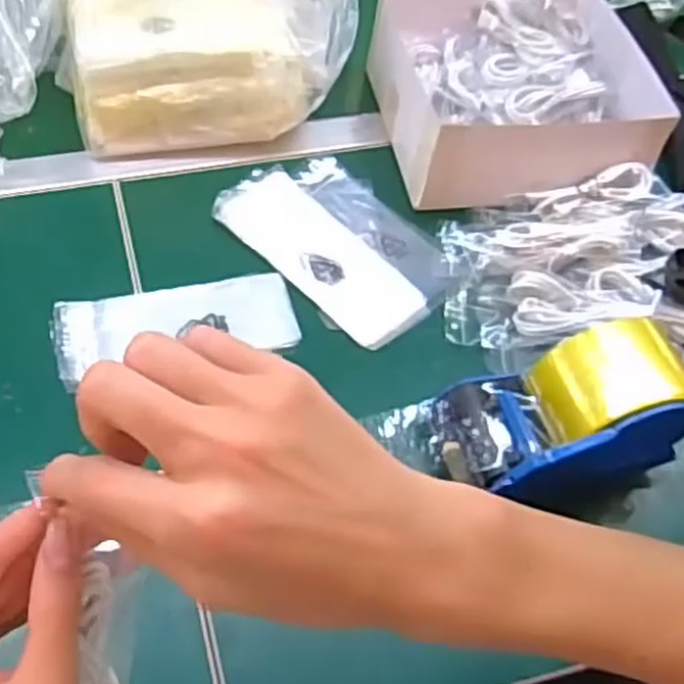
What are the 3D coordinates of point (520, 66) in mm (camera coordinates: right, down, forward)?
(155, -241, 705)

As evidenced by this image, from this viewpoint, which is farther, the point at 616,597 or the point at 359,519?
the point at 616,597

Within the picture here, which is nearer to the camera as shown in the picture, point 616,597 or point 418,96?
point 616,597

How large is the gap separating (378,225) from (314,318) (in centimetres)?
11.8

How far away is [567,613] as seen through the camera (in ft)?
0.980

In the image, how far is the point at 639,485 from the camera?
0.579 metres

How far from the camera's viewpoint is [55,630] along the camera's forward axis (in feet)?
0.901

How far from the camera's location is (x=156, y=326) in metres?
0.581

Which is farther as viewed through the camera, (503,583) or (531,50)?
(531,50)

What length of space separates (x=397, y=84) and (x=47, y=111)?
1.056 feet

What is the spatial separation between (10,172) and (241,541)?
1.702 feet

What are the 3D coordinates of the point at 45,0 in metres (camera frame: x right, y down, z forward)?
(-0.242, -0.280, 0.623)

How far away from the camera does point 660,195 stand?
2.189 ft

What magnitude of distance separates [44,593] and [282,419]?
0.108 m

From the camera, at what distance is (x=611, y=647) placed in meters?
0.308

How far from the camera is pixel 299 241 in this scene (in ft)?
2.099

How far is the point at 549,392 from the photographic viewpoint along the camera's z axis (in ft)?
1.703

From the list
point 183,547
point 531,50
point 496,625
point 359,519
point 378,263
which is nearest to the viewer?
point 183,547

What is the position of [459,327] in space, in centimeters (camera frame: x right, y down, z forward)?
(8.7, -1.2, 60.5)

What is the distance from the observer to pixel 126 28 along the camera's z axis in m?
0.612

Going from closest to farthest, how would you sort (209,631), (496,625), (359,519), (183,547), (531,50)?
(183,547) < (359,519) < (496,625) < (209,631) < (531,50)

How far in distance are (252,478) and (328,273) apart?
1.290 ft

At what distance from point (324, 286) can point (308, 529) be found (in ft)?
1.242
